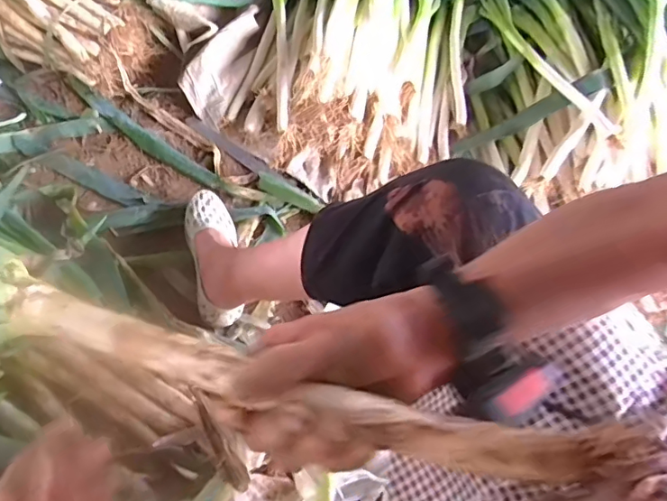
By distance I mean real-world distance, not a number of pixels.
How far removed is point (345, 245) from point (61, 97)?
0.769 meters

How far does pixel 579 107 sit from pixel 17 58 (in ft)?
3.682

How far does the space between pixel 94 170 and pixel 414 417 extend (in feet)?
2.751

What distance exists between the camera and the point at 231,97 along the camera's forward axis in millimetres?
1029

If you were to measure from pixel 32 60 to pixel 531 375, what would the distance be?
1072mm

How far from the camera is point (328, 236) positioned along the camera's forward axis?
0.618 meters

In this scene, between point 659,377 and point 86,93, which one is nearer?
point 659,377

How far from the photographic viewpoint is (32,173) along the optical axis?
875 mm

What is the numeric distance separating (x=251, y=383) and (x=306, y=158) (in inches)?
29.41

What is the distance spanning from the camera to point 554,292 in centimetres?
35.9

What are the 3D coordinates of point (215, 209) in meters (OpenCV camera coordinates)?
(-0.210, -0.073, 0.865)

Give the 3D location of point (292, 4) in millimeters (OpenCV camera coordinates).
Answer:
(-99, -589, 1146)

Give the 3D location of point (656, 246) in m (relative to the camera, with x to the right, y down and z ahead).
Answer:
(0.197, -0.006, 0.359)

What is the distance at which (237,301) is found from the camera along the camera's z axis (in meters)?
0.757

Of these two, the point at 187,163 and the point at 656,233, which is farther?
the point at 187,163

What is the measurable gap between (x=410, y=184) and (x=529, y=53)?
26.63 inches

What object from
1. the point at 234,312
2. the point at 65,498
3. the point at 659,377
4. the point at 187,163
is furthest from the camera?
the point at 187,163

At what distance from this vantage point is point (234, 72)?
41.54 inches

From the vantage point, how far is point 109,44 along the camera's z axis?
0.927 meters

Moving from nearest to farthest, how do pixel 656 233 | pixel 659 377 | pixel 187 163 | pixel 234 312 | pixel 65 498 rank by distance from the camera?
pixel 65 498 < pixel 656 233 < pixel 659 377 < pixel 234 312 < pixel 187 163

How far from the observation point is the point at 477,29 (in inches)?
46.20

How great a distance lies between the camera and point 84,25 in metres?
0.901

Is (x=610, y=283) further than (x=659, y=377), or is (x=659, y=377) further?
(x=659, y=377)
